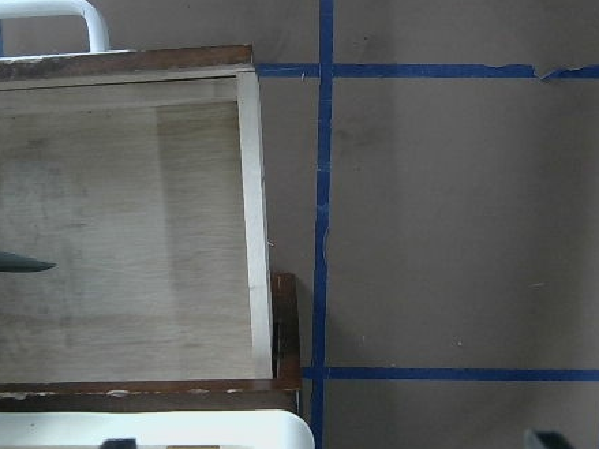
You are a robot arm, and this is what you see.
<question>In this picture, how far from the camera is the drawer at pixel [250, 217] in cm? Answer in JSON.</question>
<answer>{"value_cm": 32.2}</answer>
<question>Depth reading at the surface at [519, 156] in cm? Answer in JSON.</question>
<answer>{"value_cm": 47.7}</answer>
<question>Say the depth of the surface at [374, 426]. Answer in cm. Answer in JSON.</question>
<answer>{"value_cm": 51.9}</answer>
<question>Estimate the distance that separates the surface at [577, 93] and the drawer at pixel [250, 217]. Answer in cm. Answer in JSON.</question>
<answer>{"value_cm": 28.7}</answer>
